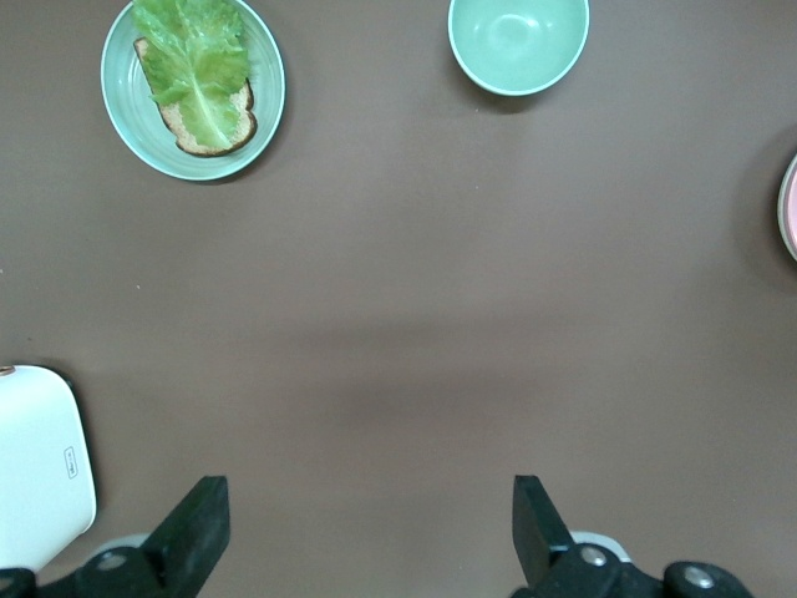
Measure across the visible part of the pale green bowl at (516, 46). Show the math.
True size ≈ 12.7 cm
Edge pixels: (452, 47), (582, 47)
Size in pixels = 582 - 452 = 130 px
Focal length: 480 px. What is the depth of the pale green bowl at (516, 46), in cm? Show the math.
Depth = focal length · true size / size in pixels = 480 · 12.7 / 130 = 46.9 cm
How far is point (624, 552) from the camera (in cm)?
61.1
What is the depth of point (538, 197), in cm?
53.7
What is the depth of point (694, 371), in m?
0.565
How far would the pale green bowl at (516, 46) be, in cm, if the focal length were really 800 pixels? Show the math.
Depth = focal length · true size / size in pixels = 800 · 12.7 / 130 = 78.2 cm
